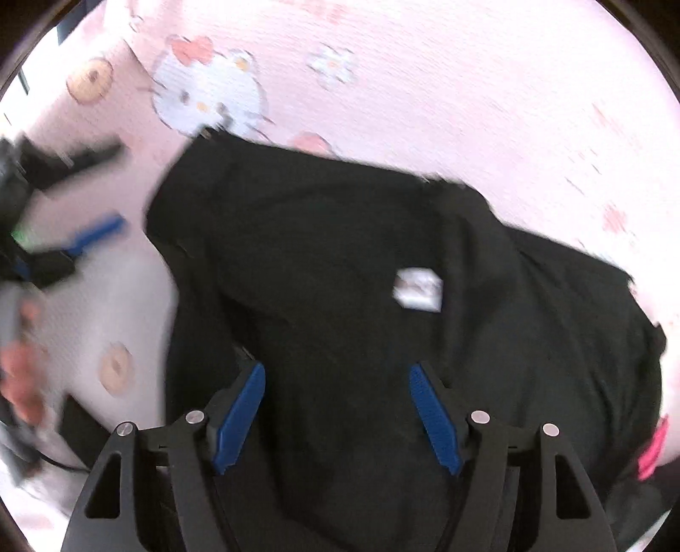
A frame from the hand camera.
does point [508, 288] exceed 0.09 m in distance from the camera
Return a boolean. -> True
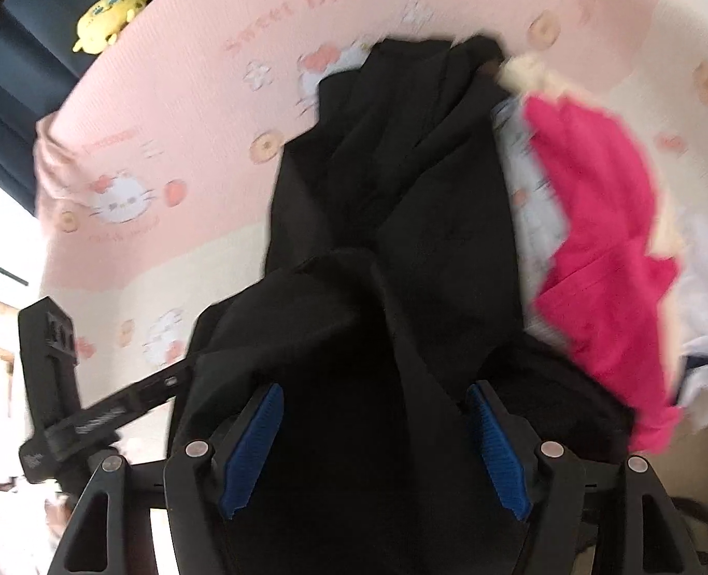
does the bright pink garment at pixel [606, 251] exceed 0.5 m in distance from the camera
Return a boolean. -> False
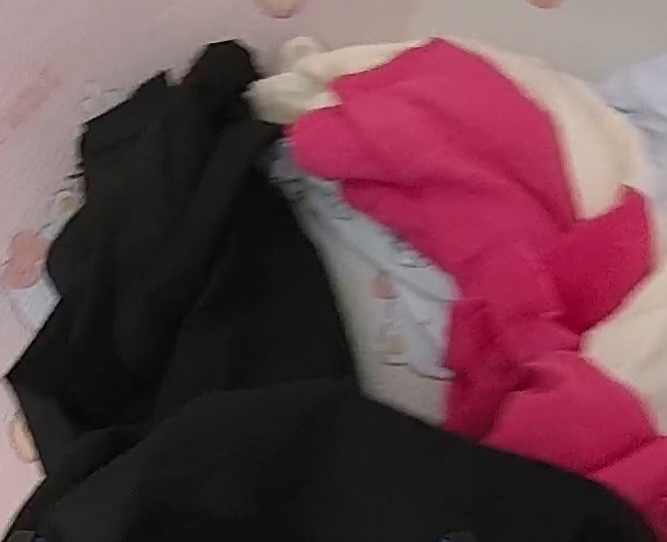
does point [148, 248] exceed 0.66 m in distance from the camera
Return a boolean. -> False
